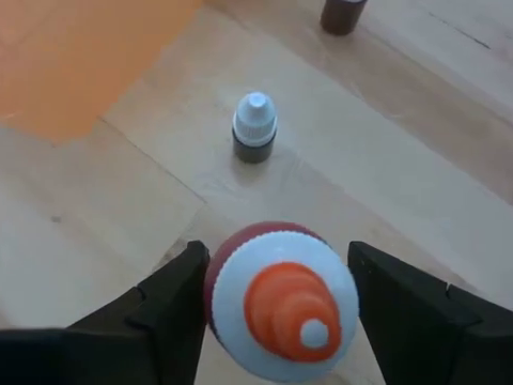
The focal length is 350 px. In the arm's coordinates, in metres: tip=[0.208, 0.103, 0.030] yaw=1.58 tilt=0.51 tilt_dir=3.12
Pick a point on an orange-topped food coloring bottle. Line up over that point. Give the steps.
Orange-topped food coloring bottle: pixel (284, 299)
Where the gripper would land: (281, 254)
Offset right in the image ≈ -0.004 m
Offset up in the image ≈ -0.008 m
Image right, in the arm's axes = (cos(yaw), sin(yaw)) = (cos(1.58), sin(1.58)) = (-0.009, 1.000)
Image up, in the arm's axes = (-sin(yaw), cos(yaw)) = (-1.000, -0.009)
Move = offset right × image right + offset up × image up = -0.004 × (-0.009, 1.000) + (-0.008) × (-1.000, -0.009) = (0.008, -0.004) m
Target = tip + move = (0.208, 0.103) + (0.008, -0.004) = (0.216, 0.099) m
Distance to move = √(0.008² + (-0.004)²) = 0.009 m
Lined up before moving (within 0.02 m)? 0.009 < 0.02, so yes
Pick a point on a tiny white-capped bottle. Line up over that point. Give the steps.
Tiny white-capped bottle: pixel (253, 126)
Where the gripper would land: (281, 254)
Offset right in the image ≈ -0.008 m
Offset up in the image ≈ 0.047 m
Image right, in the arm's axes = (cos(yaw), sin(yaw)) = (cos(1.58), sin(1.58)) = (-0.009, 1.000)
Image up, in the arm's axes = (-sin(yaw), cos(yaw)) = (-1.000, -0.009)
Move = offset right × image right + offset up × image up = -0.008 × (-0.009, 1.000) + 0.047 × (-1.000, -0.009) = (-0.047, -0.008) m
Target = tip + move = (0.208, 0.103) + (-0.047, -0.008) = (0.161, 0.095) m
Distance to move = √((-0.047)² + (-0.008)²) = 0.048 m
Lined up before moving (within 0.02 m)? 0.048 ≥ 0.02, so no
